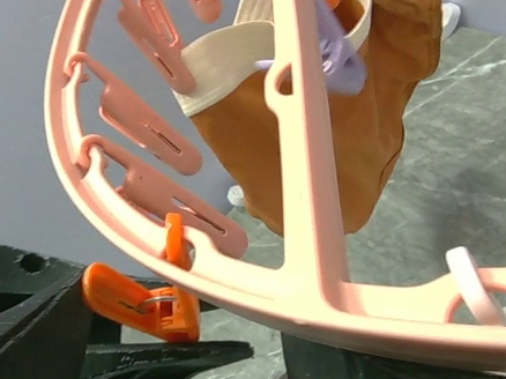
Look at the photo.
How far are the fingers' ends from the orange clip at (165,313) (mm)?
Around 16 millimetres.

